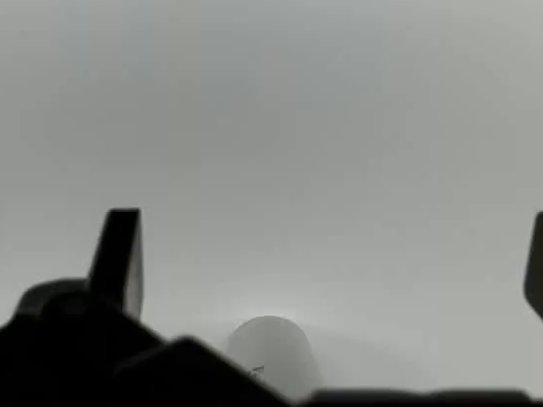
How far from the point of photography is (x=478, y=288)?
2.065 ft

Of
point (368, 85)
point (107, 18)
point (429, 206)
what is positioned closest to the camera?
point (107, 18)

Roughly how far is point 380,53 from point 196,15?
140 millimetres

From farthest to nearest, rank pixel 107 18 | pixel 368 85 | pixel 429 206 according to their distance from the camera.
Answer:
pixel 429 206 > pixel 368 85 > pixel 107 18

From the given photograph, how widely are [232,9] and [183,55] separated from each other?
4.9 centimetres

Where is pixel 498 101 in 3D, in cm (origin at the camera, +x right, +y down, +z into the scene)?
(17.2, -7.8, 56.6)

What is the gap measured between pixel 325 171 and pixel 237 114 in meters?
0.084

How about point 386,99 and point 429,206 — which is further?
point 429,206

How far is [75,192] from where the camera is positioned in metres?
0.554

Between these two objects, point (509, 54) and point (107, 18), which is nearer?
point (107, 18)

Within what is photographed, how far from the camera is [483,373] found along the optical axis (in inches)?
26.11

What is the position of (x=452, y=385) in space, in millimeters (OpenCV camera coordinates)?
(157, 159, 665)

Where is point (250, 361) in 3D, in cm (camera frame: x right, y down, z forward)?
(-1.7, 12.1, 56.9)

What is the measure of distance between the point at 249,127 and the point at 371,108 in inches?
3.67

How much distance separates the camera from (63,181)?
1.803 feet

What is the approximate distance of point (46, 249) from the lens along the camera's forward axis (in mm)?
570

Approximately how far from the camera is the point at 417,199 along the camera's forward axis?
0.591 m

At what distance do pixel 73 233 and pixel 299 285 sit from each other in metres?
0.190

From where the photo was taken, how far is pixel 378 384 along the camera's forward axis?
65.6 centimetres

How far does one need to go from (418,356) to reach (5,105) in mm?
403

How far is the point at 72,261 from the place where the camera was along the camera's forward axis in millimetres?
577

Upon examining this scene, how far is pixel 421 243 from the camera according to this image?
607mm

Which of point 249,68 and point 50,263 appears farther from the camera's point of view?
point 50,263
